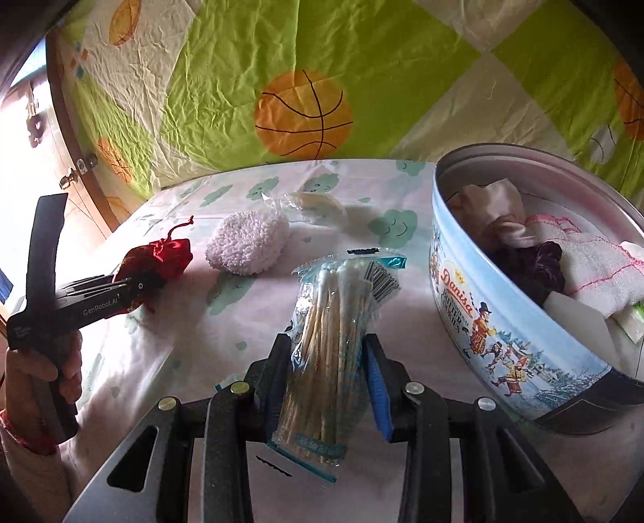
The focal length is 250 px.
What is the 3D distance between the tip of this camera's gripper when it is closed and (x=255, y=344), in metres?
0.057

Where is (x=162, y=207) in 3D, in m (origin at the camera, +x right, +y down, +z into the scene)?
(-0.329, -0.140, 0.407)

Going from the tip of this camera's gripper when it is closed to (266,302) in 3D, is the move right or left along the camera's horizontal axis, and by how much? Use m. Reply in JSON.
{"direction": "left", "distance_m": 0.046}

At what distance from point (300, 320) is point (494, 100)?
0.341m

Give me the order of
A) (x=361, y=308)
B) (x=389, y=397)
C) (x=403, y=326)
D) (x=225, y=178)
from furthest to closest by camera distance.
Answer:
(x=225, y=178)
(x=403, y=326)
(x=361, y=308)
(x=389, y=397)

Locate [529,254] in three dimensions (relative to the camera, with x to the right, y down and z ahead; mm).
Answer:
(135, -15, 122)

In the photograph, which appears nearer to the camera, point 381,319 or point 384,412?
point 384,412

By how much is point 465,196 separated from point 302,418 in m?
0.174

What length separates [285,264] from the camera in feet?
0.689

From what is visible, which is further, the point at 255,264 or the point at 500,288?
the point at 255,264

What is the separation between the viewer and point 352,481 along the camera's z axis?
3.54 inches

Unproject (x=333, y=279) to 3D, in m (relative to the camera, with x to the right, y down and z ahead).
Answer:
(0.004, 0.001, 0.116)

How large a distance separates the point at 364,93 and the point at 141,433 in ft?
1.162

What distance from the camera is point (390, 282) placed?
4.83 inches

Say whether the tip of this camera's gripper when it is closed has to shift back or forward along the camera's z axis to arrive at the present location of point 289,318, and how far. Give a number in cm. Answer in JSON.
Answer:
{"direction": "forward", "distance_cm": 4.0}

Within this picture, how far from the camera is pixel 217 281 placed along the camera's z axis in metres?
0.211

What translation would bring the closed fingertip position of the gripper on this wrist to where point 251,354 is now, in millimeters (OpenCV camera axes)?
(-50, 15, 24)

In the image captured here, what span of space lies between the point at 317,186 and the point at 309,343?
24.9cm

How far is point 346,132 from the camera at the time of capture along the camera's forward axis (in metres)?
0.304

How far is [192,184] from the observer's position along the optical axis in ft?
1.481

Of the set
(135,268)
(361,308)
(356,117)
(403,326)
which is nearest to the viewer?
(361,308)

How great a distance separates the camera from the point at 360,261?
122 millimetres

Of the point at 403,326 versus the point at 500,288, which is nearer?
the point at 500,288

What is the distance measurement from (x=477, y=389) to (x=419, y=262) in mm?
106

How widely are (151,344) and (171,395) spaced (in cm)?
6.0

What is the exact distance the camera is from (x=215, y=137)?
0.342m

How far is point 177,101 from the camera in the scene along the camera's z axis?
287 millimetres
